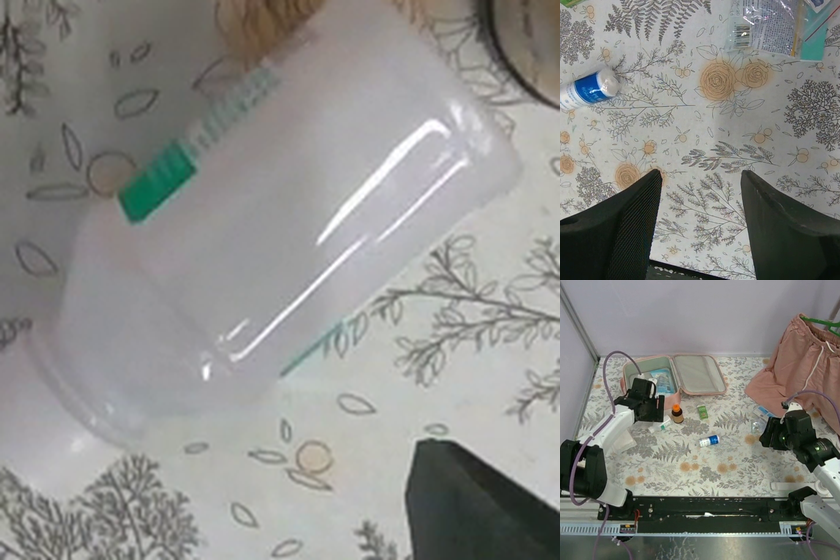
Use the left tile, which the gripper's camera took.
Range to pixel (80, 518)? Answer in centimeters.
24.1

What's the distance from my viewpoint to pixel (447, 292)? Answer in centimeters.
23.7

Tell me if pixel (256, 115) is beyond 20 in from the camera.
No.

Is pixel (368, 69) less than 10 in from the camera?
Yes.

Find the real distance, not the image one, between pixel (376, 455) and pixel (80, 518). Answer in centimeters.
6.3

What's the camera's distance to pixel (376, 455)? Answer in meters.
0.245

